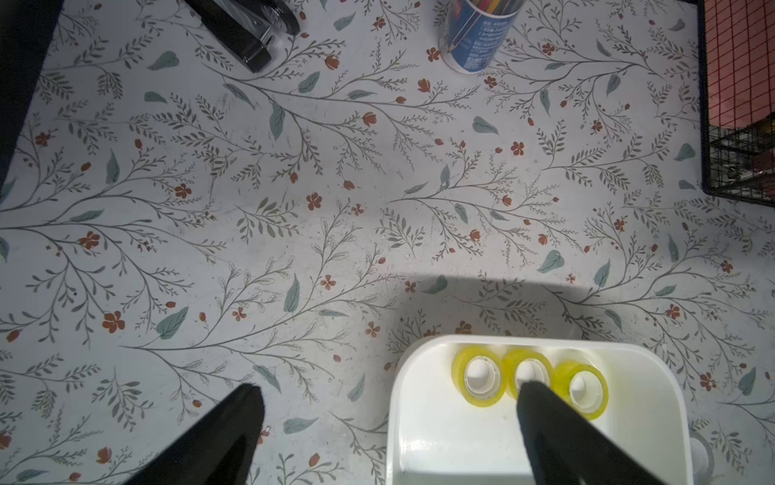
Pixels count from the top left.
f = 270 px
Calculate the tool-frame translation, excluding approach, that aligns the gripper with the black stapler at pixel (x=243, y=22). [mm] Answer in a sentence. To line the gripper up with the black stapler at pixel (x=243, y=22) in its own frame, it should move 145 mm left and 149 mm up.
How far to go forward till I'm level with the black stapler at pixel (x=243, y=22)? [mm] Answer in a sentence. The black stapler at pixel (x=243, y=22) lies ahead of the gripper tips, along the gripper axis, by 276 mm.
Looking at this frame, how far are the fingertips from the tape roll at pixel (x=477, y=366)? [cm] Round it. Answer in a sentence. Measured from the fingertips, the tape roll at pixel (x=477, y=366) is 21 cm away.
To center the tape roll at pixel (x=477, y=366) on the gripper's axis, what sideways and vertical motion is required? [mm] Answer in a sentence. The alignment correction needed for the tape roll at pixel (x=477, y=366) in the tool frame is 91 mm right and 140 mm down.
